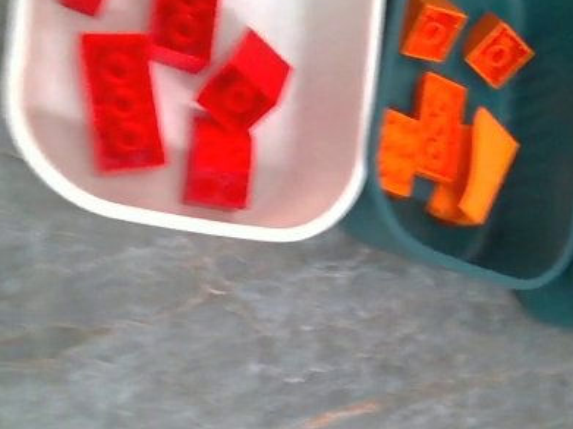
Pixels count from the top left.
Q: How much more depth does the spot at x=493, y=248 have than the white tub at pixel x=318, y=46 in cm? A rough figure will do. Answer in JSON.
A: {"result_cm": 6}
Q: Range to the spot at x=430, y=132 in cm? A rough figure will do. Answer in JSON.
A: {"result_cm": 37}
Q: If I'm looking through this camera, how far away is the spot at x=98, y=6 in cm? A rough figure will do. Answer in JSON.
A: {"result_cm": 28}
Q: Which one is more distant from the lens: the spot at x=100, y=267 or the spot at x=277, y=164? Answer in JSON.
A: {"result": "spot at x=277, y=164"}
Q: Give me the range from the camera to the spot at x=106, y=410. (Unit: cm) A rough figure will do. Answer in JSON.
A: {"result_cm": 28}
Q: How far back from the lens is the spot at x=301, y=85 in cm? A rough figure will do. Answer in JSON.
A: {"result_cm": 34}
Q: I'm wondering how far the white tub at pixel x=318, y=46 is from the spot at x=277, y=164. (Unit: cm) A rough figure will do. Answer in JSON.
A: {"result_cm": 7}
